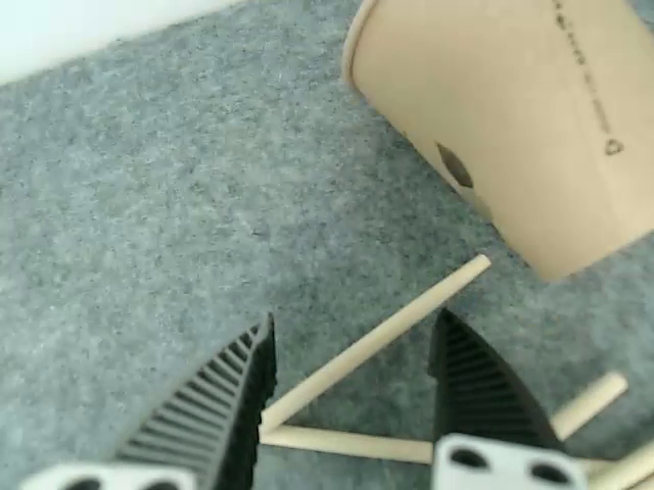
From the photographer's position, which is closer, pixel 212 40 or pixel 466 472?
pixel 466 472

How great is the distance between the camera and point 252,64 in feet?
0.608

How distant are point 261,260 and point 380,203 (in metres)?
0.046

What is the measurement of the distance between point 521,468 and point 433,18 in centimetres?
9.8

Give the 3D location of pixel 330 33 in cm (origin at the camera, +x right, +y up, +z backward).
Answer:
(0.2, 8.6, -18.6)

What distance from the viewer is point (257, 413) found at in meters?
0.103

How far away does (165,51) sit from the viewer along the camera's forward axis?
0.192 m

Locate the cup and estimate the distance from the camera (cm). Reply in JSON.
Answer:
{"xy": [511, 124], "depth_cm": 11.1}

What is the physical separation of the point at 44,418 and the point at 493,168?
156mm

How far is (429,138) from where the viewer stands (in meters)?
0.132

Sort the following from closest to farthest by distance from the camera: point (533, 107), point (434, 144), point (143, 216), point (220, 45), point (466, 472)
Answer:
point (466, 472), point (533, 107), point (434, 144), point (143, 216), point (220, 45)

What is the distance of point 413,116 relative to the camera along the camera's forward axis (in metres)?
0.132

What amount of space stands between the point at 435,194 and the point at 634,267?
66mm

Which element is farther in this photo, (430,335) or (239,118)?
(239,118)

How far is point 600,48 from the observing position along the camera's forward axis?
0.343 ft

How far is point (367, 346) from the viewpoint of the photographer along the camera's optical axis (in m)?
0.137

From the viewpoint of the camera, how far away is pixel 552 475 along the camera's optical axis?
0.071m

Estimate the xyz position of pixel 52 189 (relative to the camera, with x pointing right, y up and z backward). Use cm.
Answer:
(-10.3, 2.2, -17.6)
